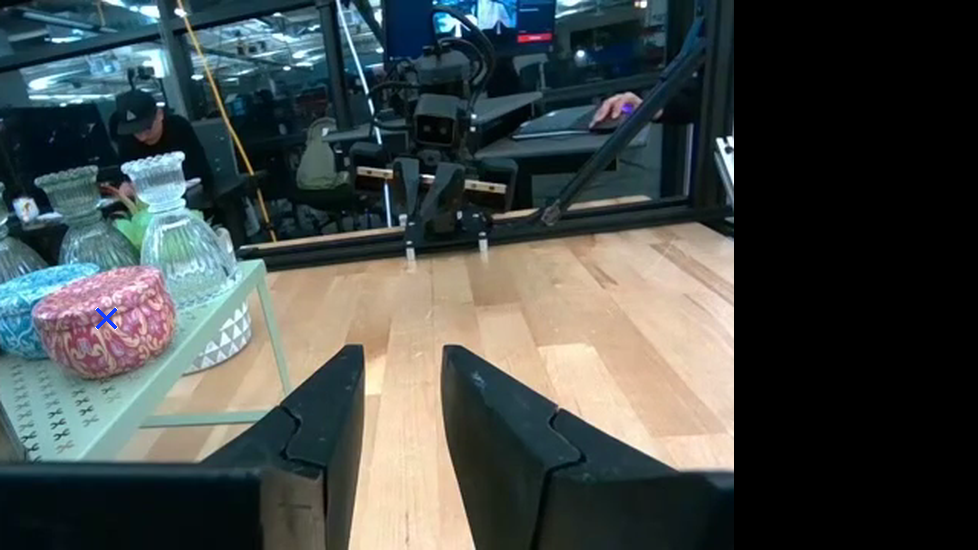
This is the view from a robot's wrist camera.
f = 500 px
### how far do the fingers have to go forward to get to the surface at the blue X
around 111 mm

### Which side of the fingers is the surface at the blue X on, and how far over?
left by 125 mm

